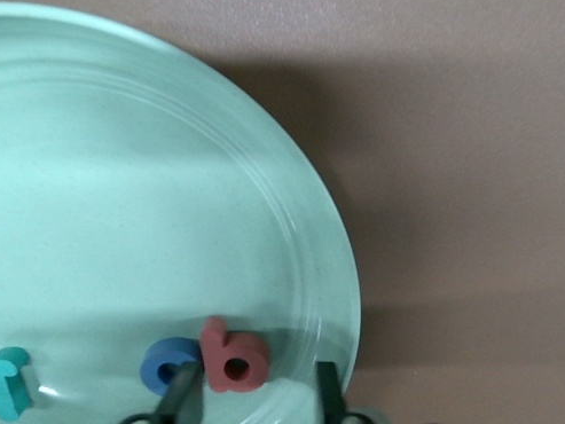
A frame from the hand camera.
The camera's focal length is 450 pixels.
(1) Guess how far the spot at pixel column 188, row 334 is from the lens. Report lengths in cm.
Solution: 17.5
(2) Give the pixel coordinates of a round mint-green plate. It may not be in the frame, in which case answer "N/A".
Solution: column 88, row 166
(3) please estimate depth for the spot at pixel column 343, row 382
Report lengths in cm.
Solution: 15.5
